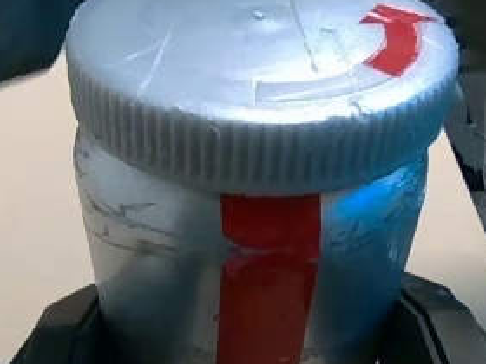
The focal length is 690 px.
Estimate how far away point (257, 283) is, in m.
0.09
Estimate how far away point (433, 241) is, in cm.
37.0
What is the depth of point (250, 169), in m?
0.08
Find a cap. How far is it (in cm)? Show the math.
Pixel: (229, 73)
Endpoints: (70, 76), (455, 76)
Apparent size = 455 - 70 = 385 px
Actual size ≈ 4.7 cm
Distance = focal length * actual size / apparent size = 690 * 4.7 / 385 = 8.4 cm
